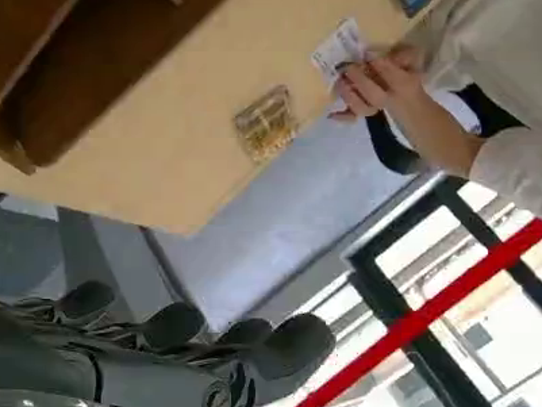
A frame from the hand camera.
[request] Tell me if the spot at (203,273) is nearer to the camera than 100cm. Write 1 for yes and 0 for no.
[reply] 0
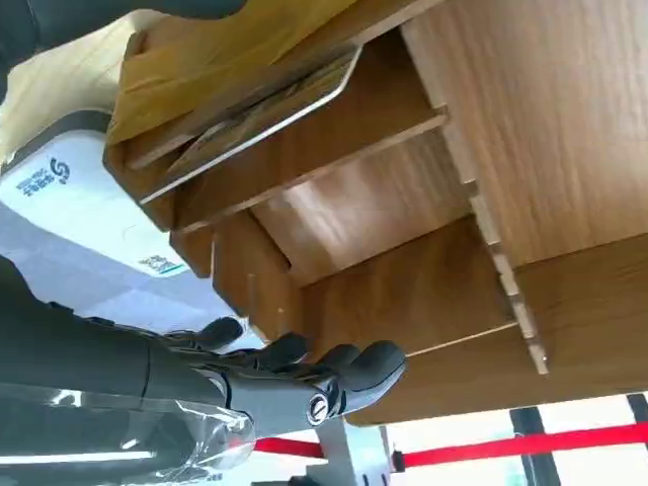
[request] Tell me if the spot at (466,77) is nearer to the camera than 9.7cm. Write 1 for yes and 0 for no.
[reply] 0
